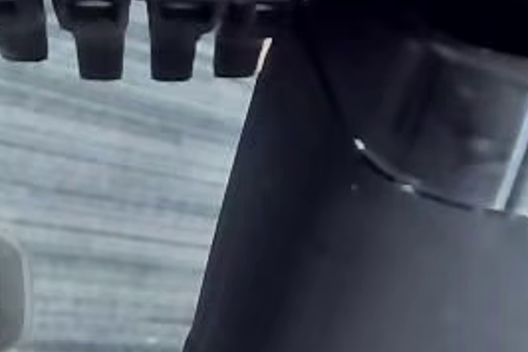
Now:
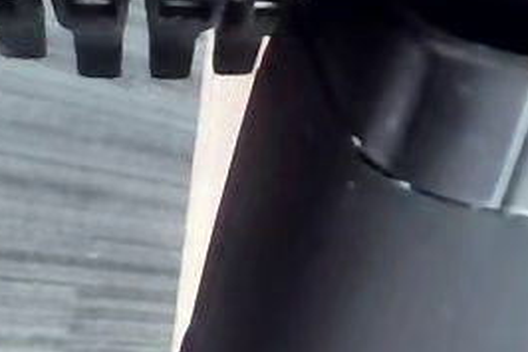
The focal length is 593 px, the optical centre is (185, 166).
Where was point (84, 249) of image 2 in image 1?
[141, 334]
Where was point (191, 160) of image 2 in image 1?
hidden
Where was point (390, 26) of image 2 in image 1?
on the gripper
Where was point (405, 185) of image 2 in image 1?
on the gripper
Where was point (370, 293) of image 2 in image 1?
on the gripper
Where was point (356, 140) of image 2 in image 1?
on the gripper
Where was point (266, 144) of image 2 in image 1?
on the gripper
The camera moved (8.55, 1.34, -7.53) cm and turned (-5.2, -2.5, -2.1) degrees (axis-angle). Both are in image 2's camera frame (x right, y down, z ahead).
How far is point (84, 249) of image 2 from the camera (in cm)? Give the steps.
In image 1: (141, 334)
Lens distortion: small
Corrected for the turn = (141, 334) rotated by (5.2, 2.5, 2.1) degrees = (163, 276)
Shift in x = 163 - 84 = 79 px
Pixels from centre = 163 - 185 = -22 px
Depth = (focal length * move right - pixels from centre * move ahead) / shift = (593 * 8.55 - (-22) * (-7.53)) / 79 = (5070.15 - 165.66) / 79 = 4904.49 / 79 = 62.1 cm
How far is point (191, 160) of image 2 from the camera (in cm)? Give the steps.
In image 1: hidden, so can't triangulate
Estimated depth ~ 69.3 cm
